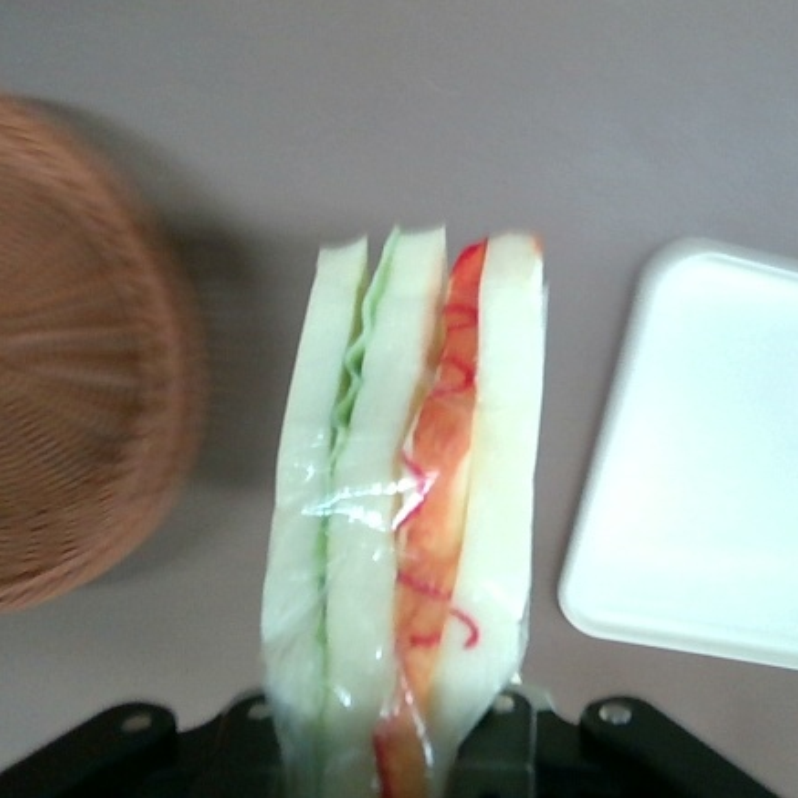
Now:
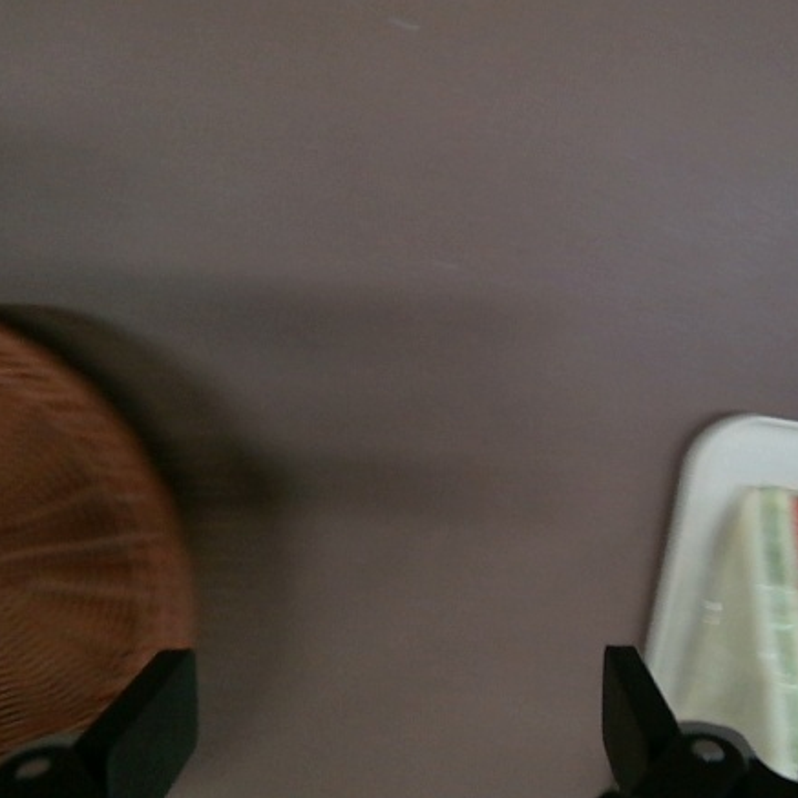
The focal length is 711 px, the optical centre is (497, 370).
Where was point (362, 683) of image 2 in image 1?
hidden
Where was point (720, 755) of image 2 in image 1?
on the gripper
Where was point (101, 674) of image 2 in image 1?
[102, 455]
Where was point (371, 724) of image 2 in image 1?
hidden
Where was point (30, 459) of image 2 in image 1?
[35, 246]
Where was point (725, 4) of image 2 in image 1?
out of view
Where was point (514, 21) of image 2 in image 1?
out of view
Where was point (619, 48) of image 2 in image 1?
out of view
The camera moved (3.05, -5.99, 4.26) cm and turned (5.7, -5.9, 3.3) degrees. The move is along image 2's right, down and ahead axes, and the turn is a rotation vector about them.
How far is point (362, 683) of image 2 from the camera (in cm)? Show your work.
Same point in image 1: hidden, so can't triangulate
Depth by eye ≈ 38.9 cm
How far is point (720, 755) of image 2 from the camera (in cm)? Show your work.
Same point in image 1: it moves with the camera, so can't triangulate
Depth by eye ≈ 10.2 cm
